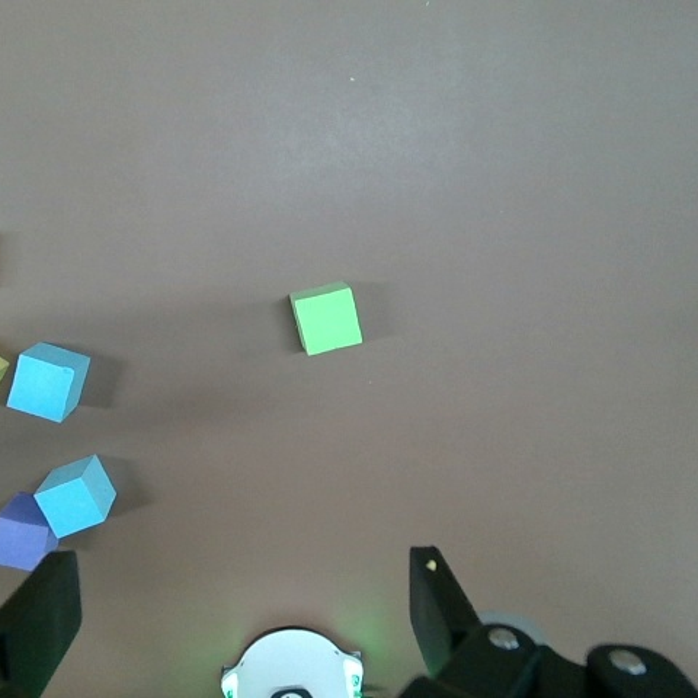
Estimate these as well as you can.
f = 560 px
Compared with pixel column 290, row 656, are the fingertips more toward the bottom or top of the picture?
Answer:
top
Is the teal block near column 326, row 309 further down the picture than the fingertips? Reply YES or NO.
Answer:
NO
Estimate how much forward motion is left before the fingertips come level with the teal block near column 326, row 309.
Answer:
41.6cm
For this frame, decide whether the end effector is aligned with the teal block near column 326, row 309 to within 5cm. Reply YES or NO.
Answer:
NO
